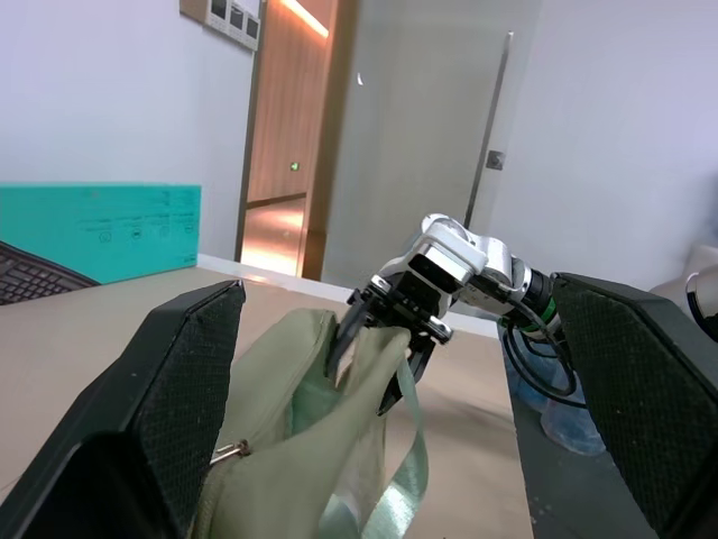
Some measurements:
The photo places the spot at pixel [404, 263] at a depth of 32.0 cm.
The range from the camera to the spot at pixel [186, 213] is 82.9 cm.
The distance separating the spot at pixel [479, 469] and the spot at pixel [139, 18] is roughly 96.3 cm.
